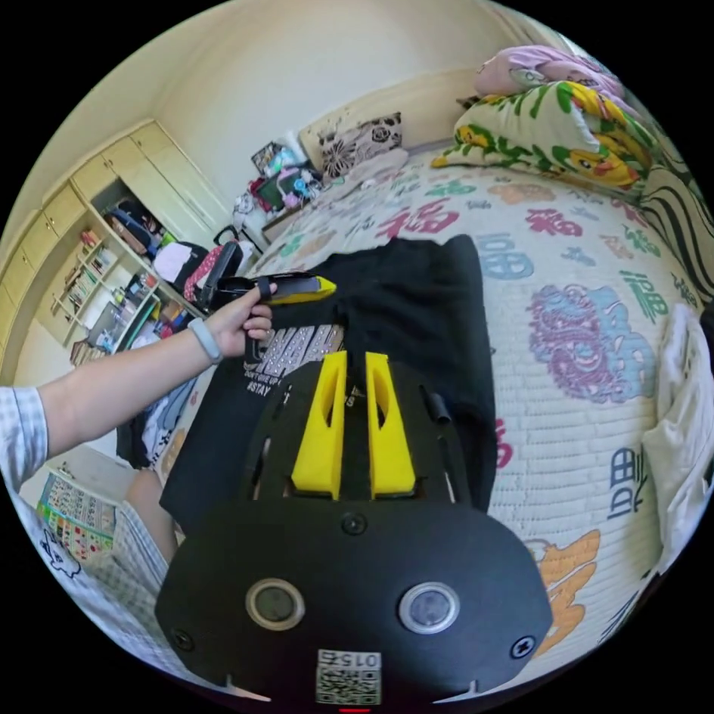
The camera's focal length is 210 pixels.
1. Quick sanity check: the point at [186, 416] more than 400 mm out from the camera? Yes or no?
yes
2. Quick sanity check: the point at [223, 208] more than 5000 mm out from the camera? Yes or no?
no
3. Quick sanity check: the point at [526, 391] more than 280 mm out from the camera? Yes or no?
no
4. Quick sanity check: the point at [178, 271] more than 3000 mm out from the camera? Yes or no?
no
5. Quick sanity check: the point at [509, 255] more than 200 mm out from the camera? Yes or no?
yes
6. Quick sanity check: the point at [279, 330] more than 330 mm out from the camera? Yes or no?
yes
